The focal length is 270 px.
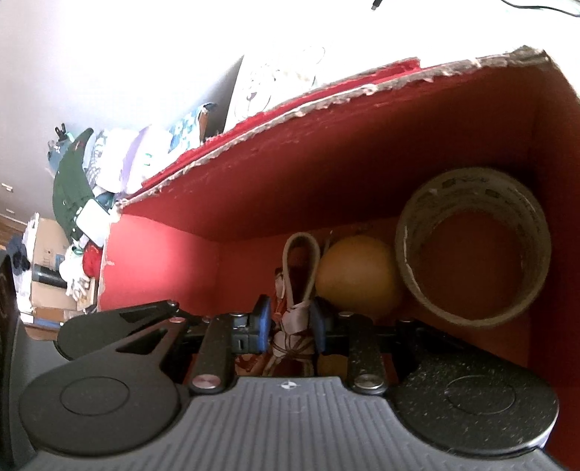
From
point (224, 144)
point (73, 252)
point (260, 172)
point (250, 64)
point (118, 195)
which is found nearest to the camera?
point (224, 144)

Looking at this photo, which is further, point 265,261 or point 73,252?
point 73,252

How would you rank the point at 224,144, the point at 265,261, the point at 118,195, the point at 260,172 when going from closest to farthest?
the point at 224,144, the point at 260,172, the point at 265,261, the point at 118,195

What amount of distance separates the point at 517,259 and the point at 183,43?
1.971ft

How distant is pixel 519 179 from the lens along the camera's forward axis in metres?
0.118

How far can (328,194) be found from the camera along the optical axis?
168 mm

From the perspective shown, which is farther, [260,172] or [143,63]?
[143,63]

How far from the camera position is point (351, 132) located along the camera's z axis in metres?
0.109

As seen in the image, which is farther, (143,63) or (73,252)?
(73,252)

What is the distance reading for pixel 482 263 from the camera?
14.7cm

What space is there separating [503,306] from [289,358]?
0.140 m

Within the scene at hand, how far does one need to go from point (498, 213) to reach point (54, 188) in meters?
0.792

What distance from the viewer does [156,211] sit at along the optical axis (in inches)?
8.26

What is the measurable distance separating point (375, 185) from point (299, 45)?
321 millimetres

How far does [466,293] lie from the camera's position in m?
0.149

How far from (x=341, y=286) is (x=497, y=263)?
0.349ft

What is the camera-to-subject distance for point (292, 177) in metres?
0.150

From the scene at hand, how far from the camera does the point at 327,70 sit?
0.290 metres

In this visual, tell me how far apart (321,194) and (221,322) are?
0.349 ft

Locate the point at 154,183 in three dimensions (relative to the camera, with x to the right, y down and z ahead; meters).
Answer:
(-0.090, -0.034, 0.166)

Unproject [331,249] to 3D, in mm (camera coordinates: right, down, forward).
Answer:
(26, 9, 168)

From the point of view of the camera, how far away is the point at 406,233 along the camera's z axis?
13.5 cm

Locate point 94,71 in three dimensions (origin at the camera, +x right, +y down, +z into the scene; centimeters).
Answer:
(-45.7, -38.0, 43.4)
